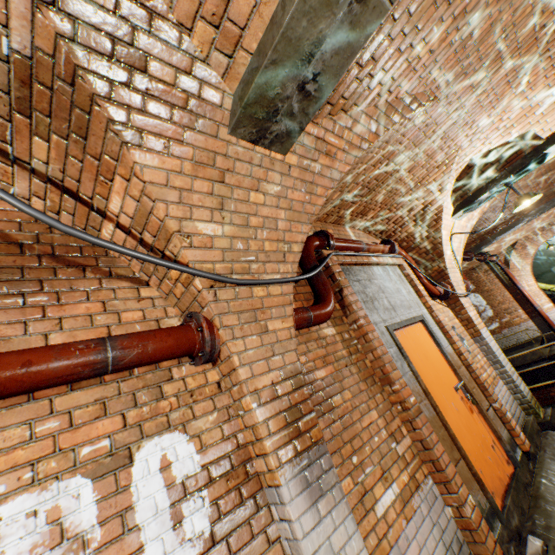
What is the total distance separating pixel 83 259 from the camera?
1.95 meters

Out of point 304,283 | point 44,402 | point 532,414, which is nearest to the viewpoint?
point 44,402

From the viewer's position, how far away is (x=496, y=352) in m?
5.27

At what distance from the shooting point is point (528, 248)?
468 inches

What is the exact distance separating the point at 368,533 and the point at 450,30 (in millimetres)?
4046

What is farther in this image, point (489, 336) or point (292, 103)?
point (489, 336)

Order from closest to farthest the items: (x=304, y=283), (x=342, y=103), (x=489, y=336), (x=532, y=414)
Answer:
(x=342, y=103) < (x=304, y=283) < (x=532, y=414) < (x=489, y=336)

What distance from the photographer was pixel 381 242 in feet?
17.3

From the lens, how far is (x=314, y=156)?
2494mm

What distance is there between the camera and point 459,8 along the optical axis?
7.09ft

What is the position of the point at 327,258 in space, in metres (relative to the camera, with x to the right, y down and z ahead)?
(0.60, -0.22, 3.32)

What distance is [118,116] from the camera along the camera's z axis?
148 cm

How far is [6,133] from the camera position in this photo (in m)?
1.58

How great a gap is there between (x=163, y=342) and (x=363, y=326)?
227 centimetres

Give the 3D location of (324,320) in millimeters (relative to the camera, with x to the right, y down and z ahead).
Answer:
(497, 451, 2916)

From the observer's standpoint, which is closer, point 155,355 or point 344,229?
point 155,355

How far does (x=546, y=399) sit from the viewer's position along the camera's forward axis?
32.7ft

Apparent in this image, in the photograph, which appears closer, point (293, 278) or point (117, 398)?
point (117, 398)

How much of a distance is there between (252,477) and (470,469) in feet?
8.69

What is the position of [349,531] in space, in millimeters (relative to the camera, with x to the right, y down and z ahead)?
(457, 1619, 1771)

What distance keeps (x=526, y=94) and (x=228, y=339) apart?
4808 mm

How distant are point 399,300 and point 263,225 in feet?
9.86

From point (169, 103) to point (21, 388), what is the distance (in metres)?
1.67
